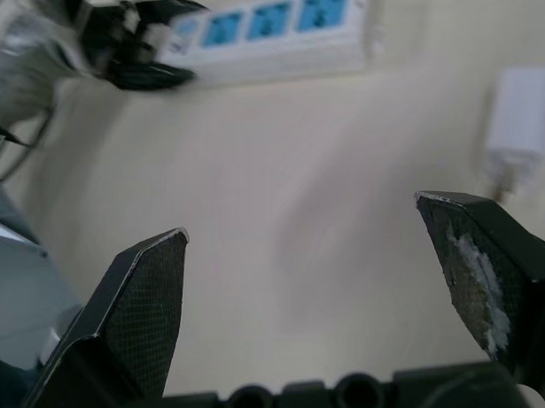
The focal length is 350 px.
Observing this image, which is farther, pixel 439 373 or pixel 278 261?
pixel 278 261

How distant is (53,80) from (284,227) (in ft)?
0.938

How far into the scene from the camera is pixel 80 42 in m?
0.289

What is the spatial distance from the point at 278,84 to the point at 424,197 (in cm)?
18.0

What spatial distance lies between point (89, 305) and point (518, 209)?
0.175 m

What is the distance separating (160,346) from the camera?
76 millimetres

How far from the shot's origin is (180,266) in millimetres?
98

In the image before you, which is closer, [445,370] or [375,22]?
[445,370]

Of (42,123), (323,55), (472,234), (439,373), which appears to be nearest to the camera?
(439,373)

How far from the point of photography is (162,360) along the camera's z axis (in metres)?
0.076

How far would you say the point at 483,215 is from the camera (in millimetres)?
71

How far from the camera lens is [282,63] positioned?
0.243m

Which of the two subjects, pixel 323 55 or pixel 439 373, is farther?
pixel 323 55

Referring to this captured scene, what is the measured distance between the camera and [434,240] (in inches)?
3.64

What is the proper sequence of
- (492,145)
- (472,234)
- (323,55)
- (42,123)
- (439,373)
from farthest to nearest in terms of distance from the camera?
1. (42,123)
2. (323,55)
3. (492,145)
4. (472,234)
5. (439,373)

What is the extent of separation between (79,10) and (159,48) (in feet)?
0.219

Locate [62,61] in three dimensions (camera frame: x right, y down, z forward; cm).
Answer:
(-18.9, -12.9, 31.0)

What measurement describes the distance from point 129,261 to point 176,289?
0.074ft

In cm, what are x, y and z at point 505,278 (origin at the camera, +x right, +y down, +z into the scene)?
(4.2, 1.3, 6.3)

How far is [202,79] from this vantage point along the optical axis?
28.4cm

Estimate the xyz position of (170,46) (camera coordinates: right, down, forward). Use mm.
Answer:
(-85, -131, 289)

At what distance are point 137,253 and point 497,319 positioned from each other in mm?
74

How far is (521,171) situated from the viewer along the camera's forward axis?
160 mm
